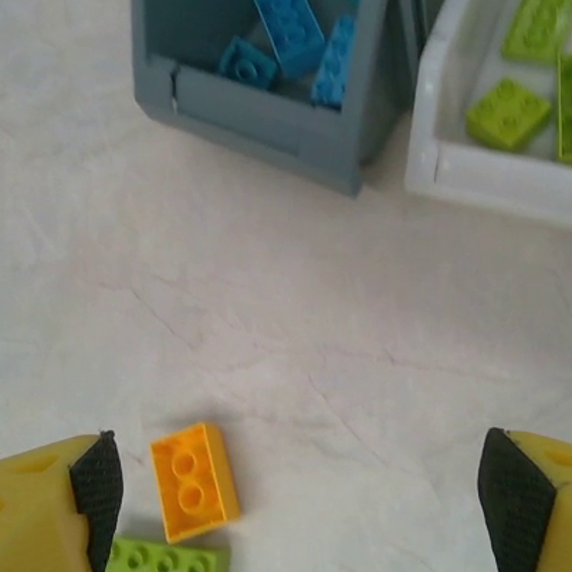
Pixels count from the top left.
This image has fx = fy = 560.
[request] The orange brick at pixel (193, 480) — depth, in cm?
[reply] 26.9 cm
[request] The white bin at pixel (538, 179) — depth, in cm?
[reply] 25.4 cm
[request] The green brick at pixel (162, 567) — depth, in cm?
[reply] 26.1 cm
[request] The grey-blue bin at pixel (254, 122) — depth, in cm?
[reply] 30.1 cm
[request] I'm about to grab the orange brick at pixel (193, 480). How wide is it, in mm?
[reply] 36 mm
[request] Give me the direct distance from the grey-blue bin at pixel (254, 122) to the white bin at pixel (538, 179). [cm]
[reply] 14.6 cm
